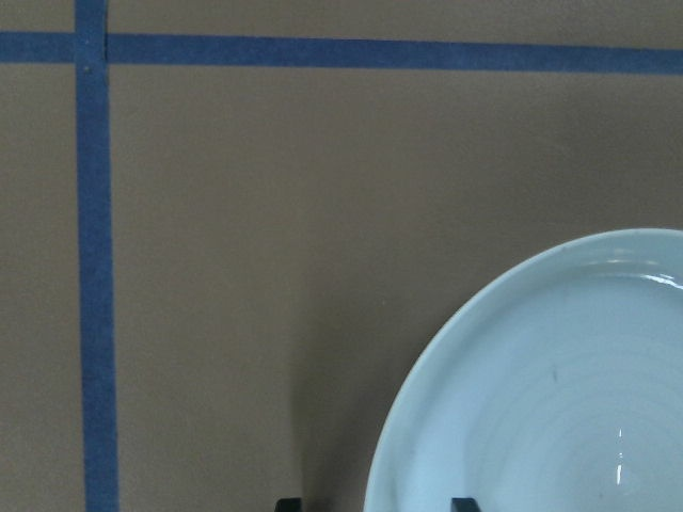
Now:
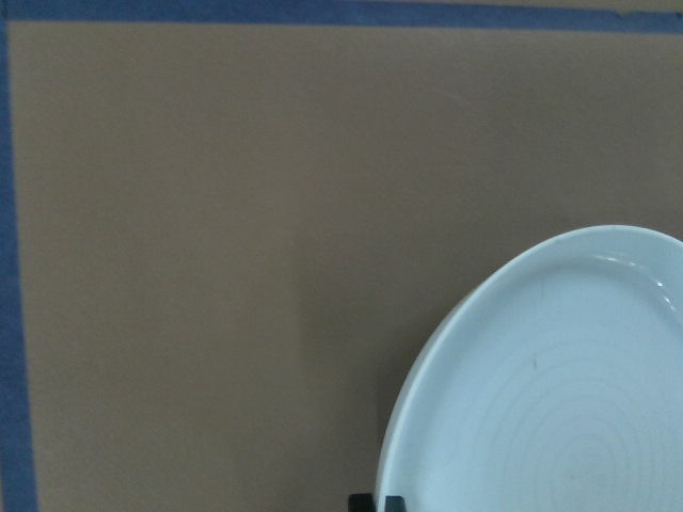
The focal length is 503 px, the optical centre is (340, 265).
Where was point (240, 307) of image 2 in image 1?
[312, 349]
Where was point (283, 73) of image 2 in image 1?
[368, 105]
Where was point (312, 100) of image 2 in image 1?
[397, 135]
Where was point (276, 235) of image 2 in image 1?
[353, 275]
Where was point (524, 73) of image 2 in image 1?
[626, 109]
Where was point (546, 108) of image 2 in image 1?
[649, 148]
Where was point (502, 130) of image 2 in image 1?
[599, 171]
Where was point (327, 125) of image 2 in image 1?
[411, 161]
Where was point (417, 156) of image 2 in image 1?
[506, 197]
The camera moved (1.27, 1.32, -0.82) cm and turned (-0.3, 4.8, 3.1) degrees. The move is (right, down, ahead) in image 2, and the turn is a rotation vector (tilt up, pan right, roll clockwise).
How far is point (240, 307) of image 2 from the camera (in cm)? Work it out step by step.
Match in image 1: (312, 349)
Lens distortion: small
Without the rotation = (312, 349) rotated by (0.3, -4.8, -3.1) degrees = (274, 349)
Parallax in y = 349 - 307 = 42 px
Pixels from centre = 349 - 265 = 84 px
Depth = (focal length * move down - pixels from centre * move ahead) / parallax = (503 * 1.32 - 84 * (-0.82)) / 42 = (663.96 - (-68.88)) / 42 = 732.84 / 42 = 17.4 cm
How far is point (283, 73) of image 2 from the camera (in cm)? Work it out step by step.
Match in image 1: (368, 105)
Lens distortion: small
Without the rotation = (368, 105) rotated by (0.3, -4.8, -3.1) degrees = (317, 102)
Parallax in x = 317 - 283 = 34 px
Pixels from centre = 317 - 340 = -23 px
Depth = (focal length * move right - pixels from centre * move ahead) / parallax = (503 * 1.27 - (-23) * (-0.82)) / 34 = (638.81 - 18.86) / 34 = 619.95 / 34 = 18.2 cm
